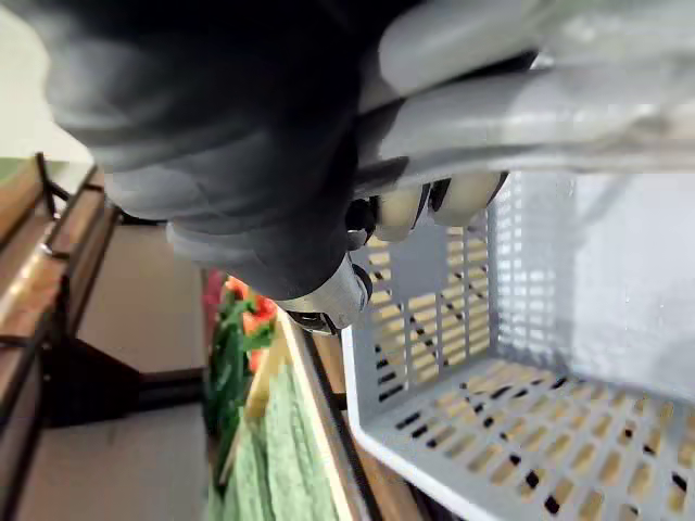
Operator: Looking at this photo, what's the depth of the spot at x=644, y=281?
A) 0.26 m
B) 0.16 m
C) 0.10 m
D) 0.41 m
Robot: A)
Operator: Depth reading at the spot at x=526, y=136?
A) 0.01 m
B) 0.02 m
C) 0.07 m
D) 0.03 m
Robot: C)
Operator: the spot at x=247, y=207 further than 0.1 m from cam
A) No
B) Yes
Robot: A)
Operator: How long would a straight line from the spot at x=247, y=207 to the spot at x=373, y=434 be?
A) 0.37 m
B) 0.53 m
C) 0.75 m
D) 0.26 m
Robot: D)
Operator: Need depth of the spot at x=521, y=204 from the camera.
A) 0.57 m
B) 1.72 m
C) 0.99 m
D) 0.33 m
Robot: D)
